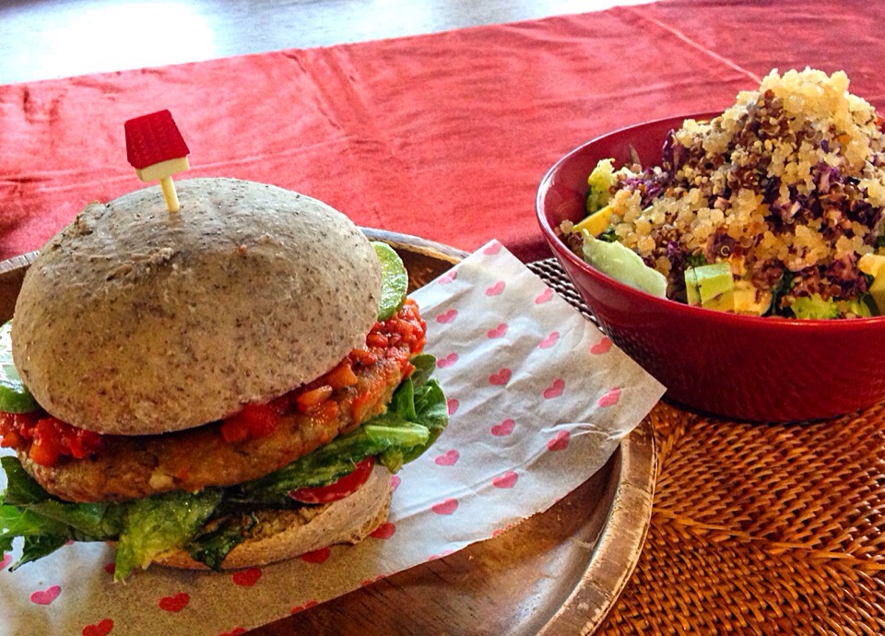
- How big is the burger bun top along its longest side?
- close to 0.103 m
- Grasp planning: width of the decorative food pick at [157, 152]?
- I'd say 0.017 m.
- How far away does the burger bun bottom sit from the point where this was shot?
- I'd say 0.351 m.
